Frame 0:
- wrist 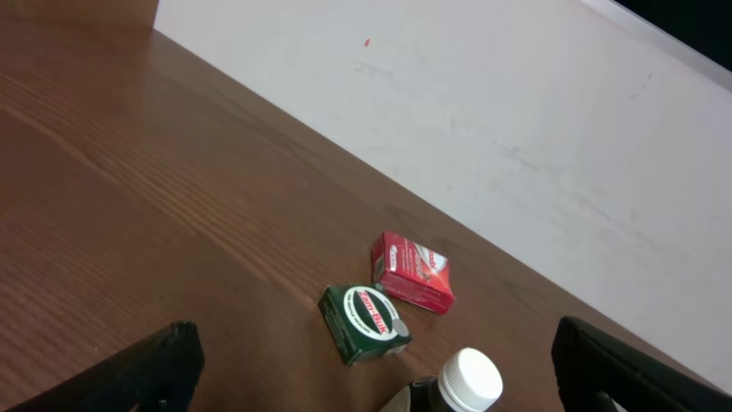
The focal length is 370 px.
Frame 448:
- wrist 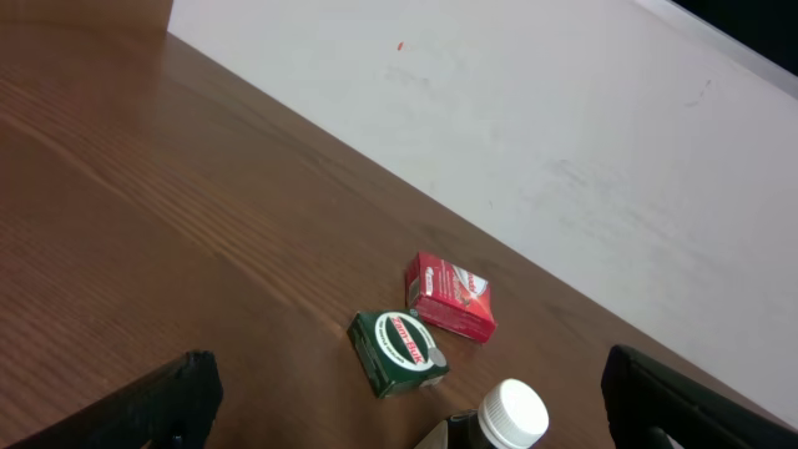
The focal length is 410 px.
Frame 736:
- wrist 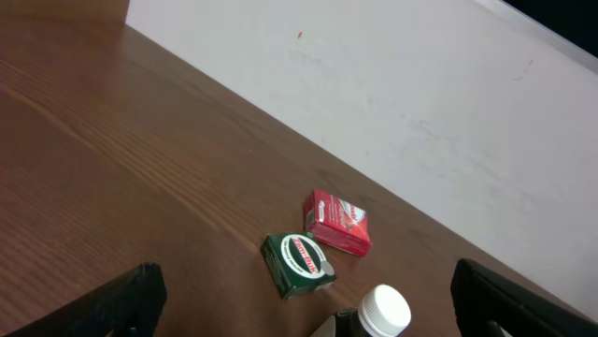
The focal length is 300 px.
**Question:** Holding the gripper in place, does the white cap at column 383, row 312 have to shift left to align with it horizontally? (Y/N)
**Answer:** Y

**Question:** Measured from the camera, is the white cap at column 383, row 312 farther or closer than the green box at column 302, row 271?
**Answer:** closer

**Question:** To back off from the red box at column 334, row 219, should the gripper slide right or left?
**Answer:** left

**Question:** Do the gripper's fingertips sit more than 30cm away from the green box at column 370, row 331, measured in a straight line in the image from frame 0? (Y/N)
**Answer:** N

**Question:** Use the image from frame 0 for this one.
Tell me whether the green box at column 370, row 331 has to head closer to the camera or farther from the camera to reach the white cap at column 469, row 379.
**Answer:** closer

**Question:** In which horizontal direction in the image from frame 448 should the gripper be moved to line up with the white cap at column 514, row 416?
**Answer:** right

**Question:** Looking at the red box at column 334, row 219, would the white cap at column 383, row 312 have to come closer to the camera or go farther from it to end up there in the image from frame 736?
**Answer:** farther

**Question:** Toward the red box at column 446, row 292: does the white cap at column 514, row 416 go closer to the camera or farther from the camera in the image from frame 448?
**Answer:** farther

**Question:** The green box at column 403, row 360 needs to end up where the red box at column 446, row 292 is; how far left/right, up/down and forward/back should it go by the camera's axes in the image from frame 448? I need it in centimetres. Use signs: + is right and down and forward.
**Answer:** [4.1, -3.7, 8.2]

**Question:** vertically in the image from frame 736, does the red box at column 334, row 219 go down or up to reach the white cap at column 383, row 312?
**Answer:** down

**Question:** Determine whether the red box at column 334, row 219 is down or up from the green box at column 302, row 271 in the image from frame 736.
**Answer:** up

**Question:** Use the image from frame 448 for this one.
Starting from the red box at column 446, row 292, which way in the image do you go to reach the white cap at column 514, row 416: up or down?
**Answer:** down

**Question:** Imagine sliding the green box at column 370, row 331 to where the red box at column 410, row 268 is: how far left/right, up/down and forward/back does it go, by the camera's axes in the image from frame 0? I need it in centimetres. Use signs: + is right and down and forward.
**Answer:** [4.1, -3.7, 8.3]

